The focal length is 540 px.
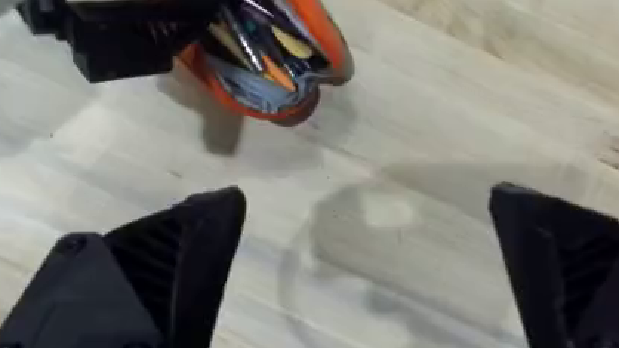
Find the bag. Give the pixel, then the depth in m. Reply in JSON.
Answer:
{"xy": [239, 12], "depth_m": 0.442}

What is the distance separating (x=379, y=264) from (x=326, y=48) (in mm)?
194

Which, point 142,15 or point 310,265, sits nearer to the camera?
point 142,15

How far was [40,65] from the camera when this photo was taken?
0.49 meters

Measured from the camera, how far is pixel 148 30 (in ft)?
1.16

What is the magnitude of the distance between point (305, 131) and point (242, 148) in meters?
0.06

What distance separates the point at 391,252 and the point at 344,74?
0.521 ft

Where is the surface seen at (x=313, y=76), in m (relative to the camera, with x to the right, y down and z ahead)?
(0.004, -0.079, 0.440)

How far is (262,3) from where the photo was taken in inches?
16.07

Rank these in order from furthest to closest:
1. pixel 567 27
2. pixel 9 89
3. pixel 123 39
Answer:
pixel 9 89 → pixel 567 27 → pixel 123 39

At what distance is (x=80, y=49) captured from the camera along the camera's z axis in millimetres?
332

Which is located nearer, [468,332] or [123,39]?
[123,39]

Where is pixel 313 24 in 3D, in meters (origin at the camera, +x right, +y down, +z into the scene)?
(0.003, -0.107, 0.387)

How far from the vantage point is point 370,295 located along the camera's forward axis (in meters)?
0.47

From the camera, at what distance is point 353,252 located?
47.3cm

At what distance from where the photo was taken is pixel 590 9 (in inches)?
17.80

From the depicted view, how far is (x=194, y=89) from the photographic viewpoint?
0.48 meters

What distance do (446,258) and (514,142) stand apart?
11.8 centimetres
